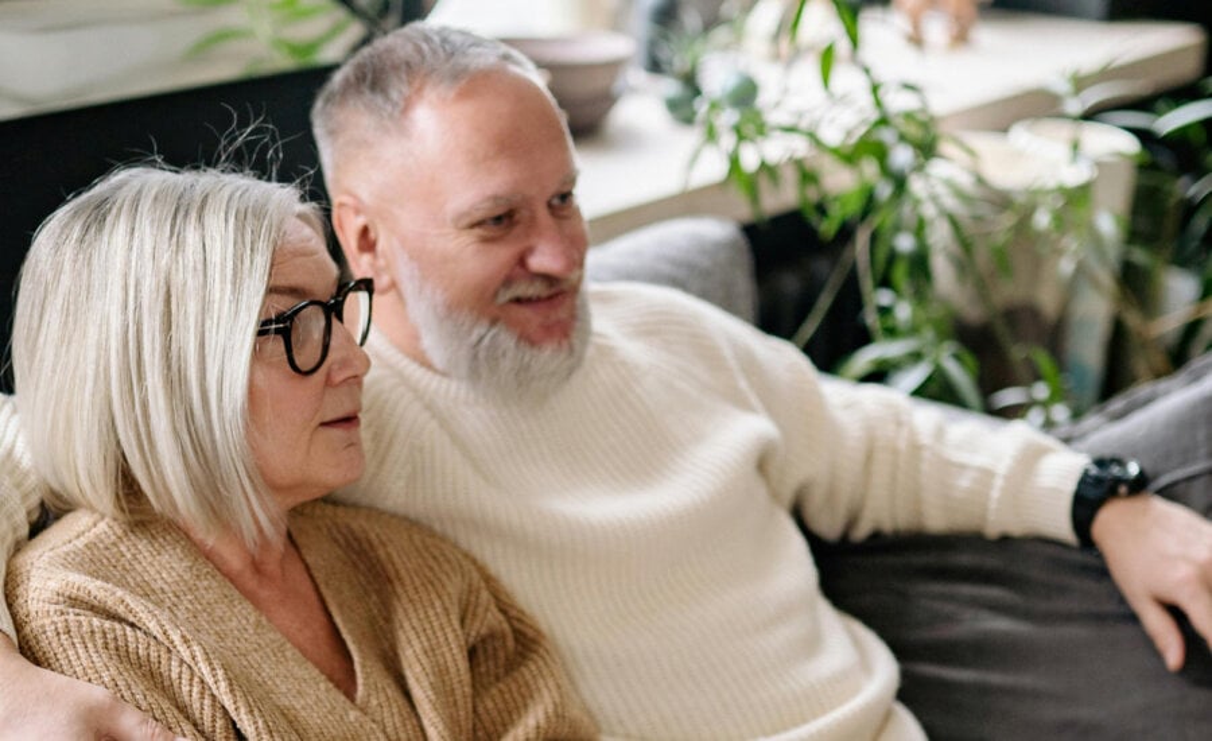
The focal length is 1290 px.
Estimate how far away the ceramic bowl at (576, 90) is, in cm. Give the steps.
Edge pixels: (504, 42), (633, 42)
Real size ≈ 23.6 cm
Apparent size = 633 - 504 = 129 px
Distance from the camera = focal length * real size / apparent size = 1290 * 23.6 / 129 = 236.0 cm
